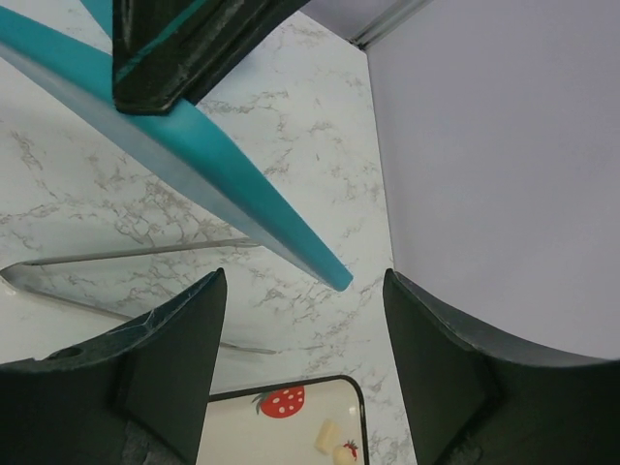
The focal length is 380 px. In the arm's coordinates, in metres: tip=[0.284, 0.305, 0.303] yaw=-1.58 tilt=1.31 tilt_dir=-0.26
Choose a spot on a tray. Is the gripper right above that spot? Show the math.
Tray: pixel (255, 430)
Going straight down, the gripper lands at: (95, 333)
Offset right in the picture: about 0.181 m
Offset up in the picture: about -0.098 m
Picture right, in the arm's axes = (cos(yaw), sin(yaw)) = (cos(-1.58), sin(-1.58)) = (-0.009, -1.000)
Picture up, in the arm's axes = (-sin(yaw), cos(yaw)) = (1.000, -0.009)
Move = offset right * picture right + offset up * picture up = 0.181 * (-0.009, -1.000) + (-0.098) * (1.000, -0.009) = (-0.100, -0.180) m
New position = tip + move = (0.284, 0.305) + (-0.100, -0.180) = (0.184, 0.125) m
Length of the move = sqrt((-0.100)^2 + (-0.180)^2) = 0.206 m
Lined up (within 0.02 m)? 0.206 >= 0.02, so no
